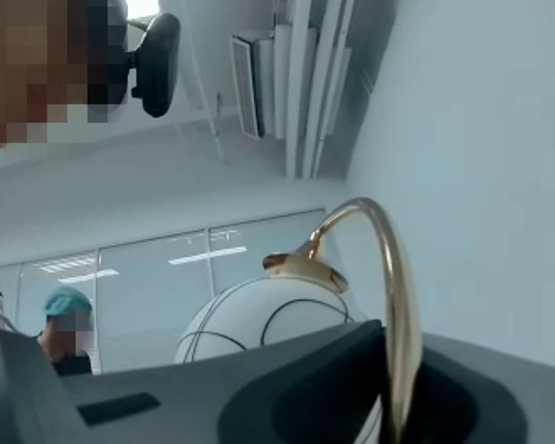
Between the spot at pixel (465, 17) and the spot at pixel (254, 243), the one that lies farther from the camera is the spot at pixel (254, 243).
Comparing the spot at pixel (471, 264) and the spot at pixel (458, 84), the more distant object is the spot at pixel (471, 264).
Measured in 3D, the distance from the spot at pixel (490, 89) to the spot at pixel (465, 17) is 36.5cm.
